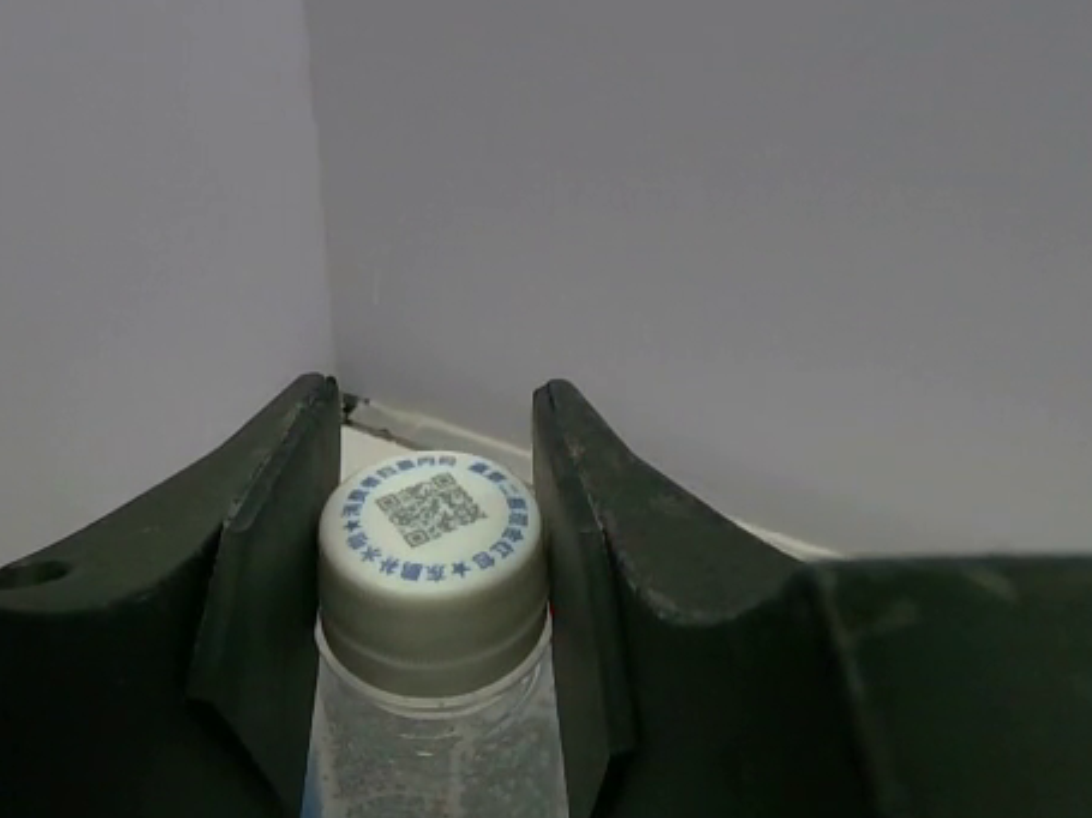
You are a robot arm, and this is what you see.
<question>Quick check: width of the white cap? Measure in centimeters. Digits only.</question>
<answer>2.7</answer>
